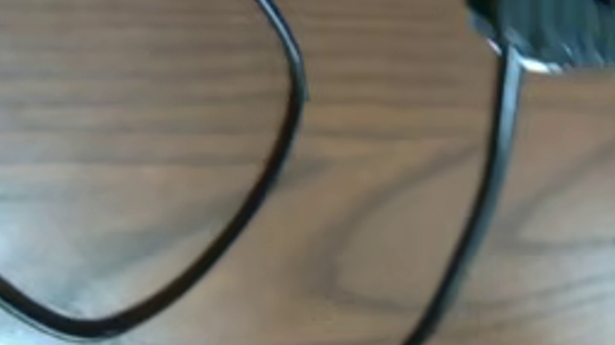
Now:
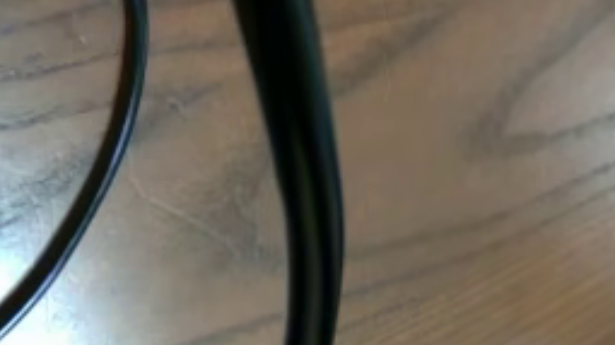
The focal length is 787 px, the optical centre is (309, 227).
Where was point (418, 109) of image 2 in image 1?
[459, 207]
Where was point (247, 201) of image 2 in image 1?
[334, 251]
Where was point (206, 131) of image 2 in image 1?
[318, 194]
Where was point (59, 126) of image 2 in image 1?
[230, 171]
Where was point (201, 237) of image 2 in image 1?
[299, 271]
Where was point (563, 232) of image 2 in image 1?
[550, 327]
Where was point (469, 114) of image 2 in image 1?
[493, 218]
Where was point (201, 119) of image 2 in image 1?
[317, 185]
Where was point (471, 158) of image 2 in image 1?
[491, 251]
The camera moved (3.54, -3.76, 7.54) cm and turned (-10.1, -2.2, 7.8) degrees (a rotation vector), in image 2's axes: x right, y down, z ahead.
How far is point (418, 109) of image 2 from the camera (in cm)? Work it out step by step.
In image 1: (459, 207)
Lens distortion: small
Corrected for the turn = (459, 207) rotated by (10.1, 2.2, -7.8) degrees = (480, 43)
Shift in y = 43 - 109 = -66 px
Pixels from centre = 43 - 227 = -184 px
Depth = (focal length * move down - pixels from centre * move ahead) / shift = (787 * (-3.76) - (-184) * 7.54) / (-66) = (-2959.12 - (-1387.36)) / (-66) = -1571.76 / (-66) = 23.8 cm
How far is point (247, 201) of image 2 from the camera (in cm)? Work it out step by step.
In image 1: (334, 251)
Lens distortion: small
Corrected for the turn = (334, 251) rotated by (10.1, 2.2, -7.8) degrees = (358, 106)
Shift in x = 358 - 247 = 111 px
Pixels from centre = 358 - 309 = 49 px
Depth = (focal length * move right - pixels from centre * move ahead) / shift = (787 * 3.54 - 49 * 7.54) / 111 = (2785.98 - 369.46) / 111 = 2416.52 / 111 = 21.8 cm
